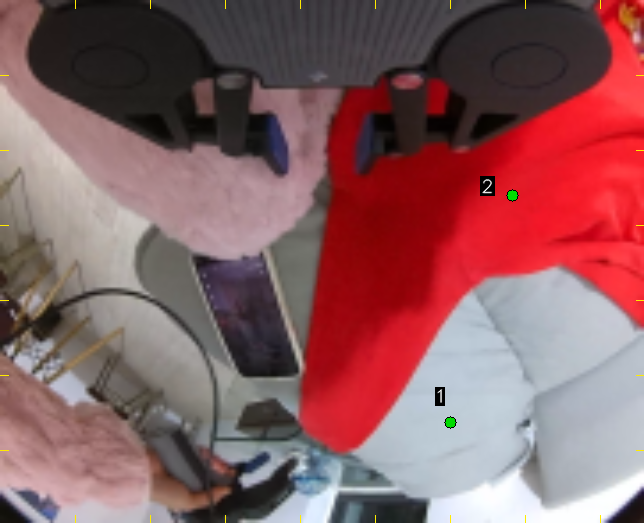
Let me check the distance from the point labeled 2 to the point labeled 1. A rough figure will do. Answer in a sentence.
Taking depth into account, the point labeled 2 and the point labeled 1 are 31 cm apart.
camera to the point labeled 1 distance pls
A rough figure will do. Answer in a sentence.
The z-distance from the camera to the point labeled 1 is 32 cm.
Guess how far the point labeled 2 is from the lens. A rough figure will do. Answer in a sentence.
By my estimate, the point labeled 2 is 20 cm from the camera.
